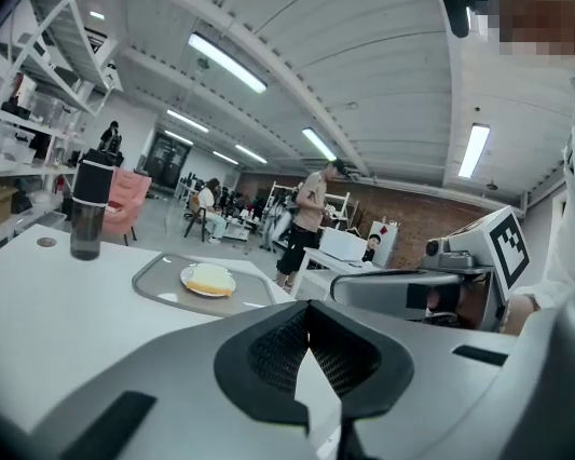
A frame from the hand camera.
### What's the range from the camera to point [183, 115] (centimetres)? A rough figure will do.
It's about 390 centimetres away.

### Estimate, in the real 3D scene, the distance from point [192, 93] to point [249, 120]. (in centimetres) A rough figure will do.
155 centimetres

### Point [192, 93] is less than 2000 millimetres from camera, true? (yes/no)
No

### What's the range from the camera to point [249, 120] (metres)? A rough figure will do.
It's 3.43 metres away.

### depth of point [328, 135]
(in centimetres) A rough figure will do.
About 309 centimetres.

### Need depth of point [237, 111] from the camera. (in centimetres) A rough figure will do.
I'd say 320 centimetres.

